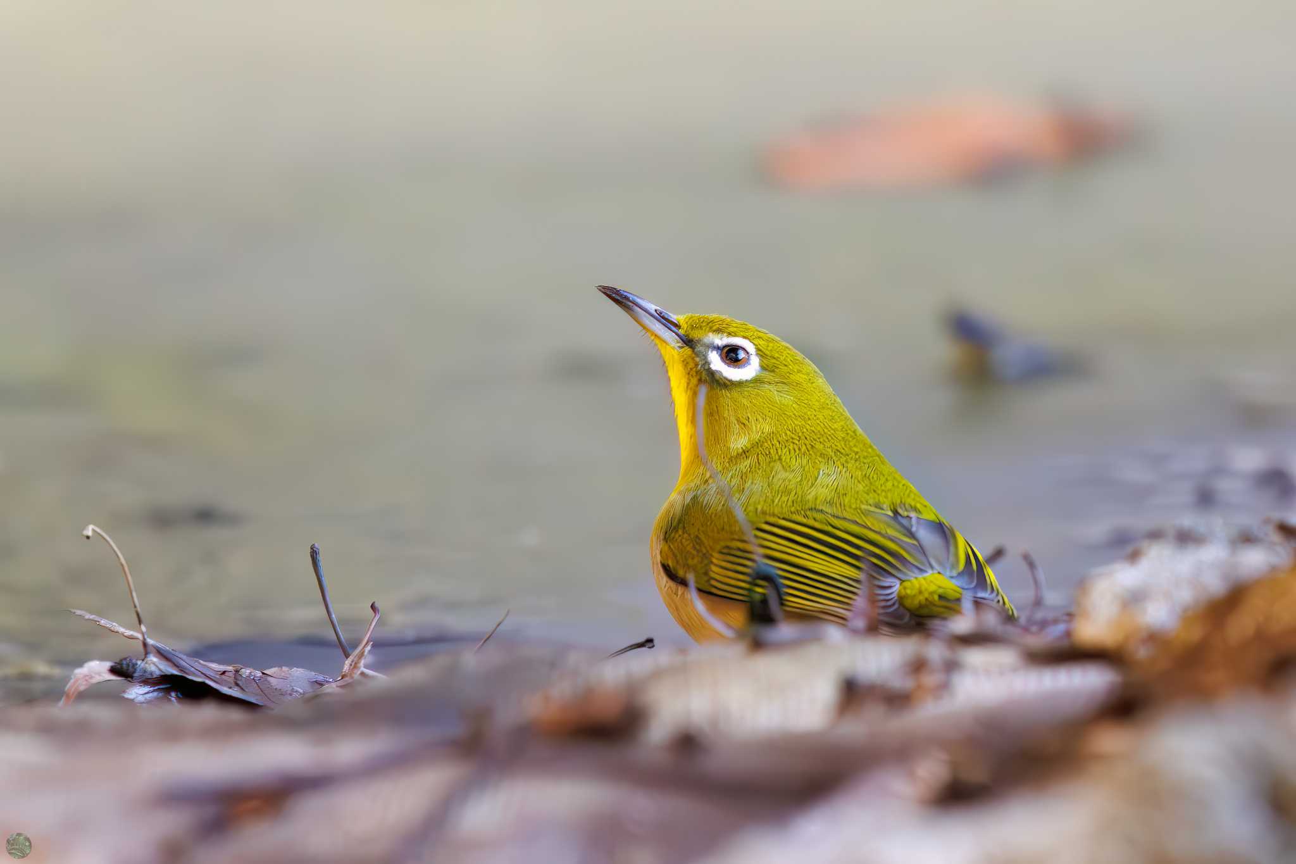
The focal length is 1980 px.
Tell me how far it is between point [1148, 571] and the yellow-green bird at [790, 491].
12.5 centimetres
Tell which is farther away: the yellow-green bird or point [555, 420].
point [555, 420]
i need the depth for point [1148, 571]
20.1 centimetres
